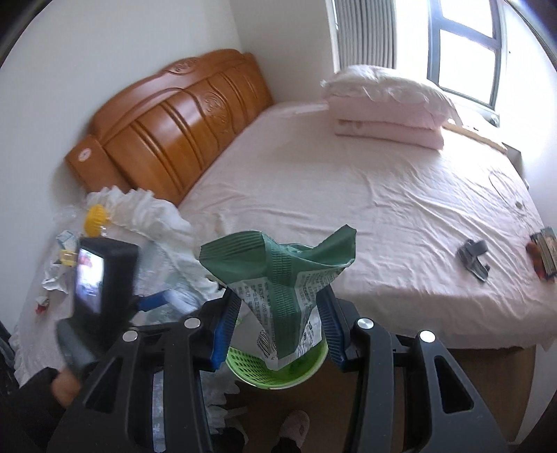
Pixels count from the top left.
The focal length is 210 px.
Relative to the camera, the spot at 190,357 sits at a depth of 5.7 cm.
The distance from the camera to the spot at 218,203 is 84.4 cm.
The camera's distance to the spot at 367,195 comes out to 74.7 cm.
